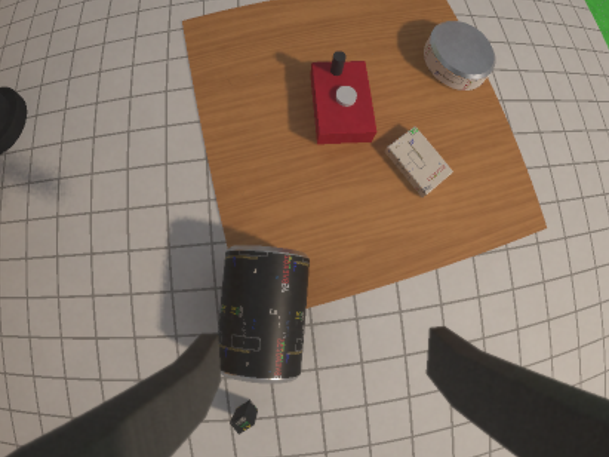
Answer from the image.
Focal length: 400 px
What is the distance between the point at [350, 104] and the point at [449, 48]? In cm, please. 14.4 centimetres
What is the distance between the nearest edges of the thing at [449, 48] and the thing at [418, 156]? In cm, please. 7.7 centimetres
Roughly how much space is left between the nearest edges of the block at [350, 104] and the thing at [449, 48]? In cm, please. 8.2 centimetres
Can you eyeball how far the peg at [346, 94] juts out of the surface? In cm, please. 0.6 centimetres
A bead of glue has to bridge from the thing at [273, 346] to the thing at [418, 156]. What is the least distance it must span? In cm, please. 13.7 centimetres
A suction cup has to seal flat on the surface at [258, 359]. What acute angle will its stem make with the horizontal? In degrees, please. 87°
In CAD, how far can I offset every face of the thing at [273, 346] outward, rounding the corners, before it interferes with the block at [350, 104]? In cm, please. 11.9 centimetres
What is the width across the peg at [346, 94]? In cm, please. 2.1 centimetres
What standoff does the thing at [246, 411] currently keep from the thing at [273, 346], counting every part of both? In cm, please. 3.3 centimetres
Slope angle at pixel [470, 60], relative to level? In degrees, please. 0°
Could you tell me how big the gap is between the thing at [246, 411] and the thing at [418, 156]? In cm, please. 26.7 centimetres
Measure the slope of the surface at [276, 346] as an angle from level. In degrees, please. 24°
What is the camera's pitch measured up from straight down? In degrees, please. 10°
